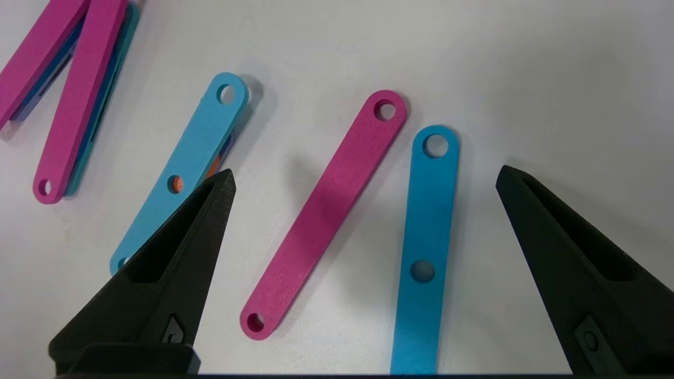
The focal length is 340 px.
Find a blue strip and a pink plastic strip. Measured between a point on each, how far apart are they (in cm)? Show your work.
Blue strip: at (432, 170), depth ≈ 13.7 cm
Pink plastic strip: at (45, 49), depth ≈ 18.7 cm
Difference across the image ≈ 21.1 cm
Depth difference = 18.7 - 13.7 = 5.0 cm
Straight-line distance = √(difference across the image² + depth difference²) = √(21.1² + 5.0²) = 21.7 cm
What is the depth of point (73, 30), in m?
0.188
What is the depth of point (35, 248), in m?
0.206
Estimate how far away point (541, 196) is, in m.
0.105
